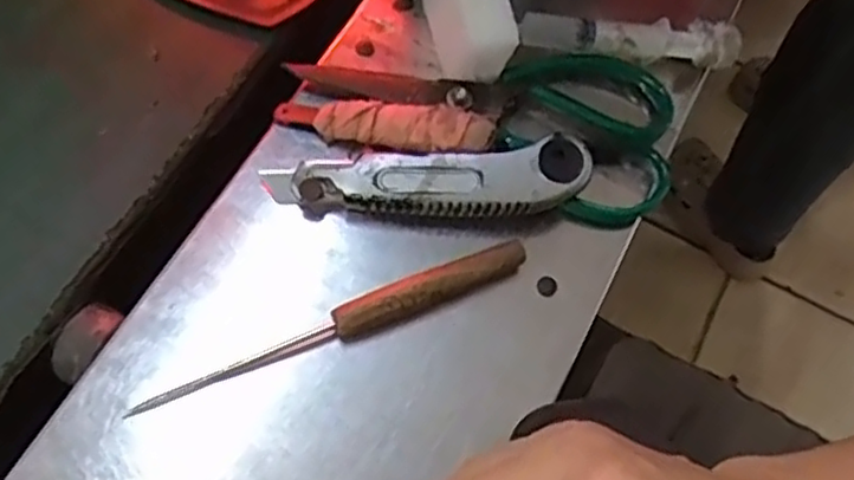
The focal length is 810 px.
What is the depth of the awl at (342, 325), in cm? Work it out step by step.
Opposite edges: (130, 410), (526, 252)
Real size parallel to the image plane: about 20.2 cm
Apparent size = sqrt((526 - 130)^2 + (410 - 252)^2) = 426 px
Depth = focal length * real size / apparent size = 810 * 20.2 / 426 = 38.4 cm
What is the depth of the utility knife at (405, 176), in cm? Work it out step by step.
Opposite edges: (276, 203), (592, 168)
Real size parallel to the image plane: about 16.1 cm
Apparent size = sqrt((592 - 276)^2 + (203 - 168)^2) = 318 px
Depth = focal length * real size / apparent size = 810 * 16.1 / 318 = 41.0 cm
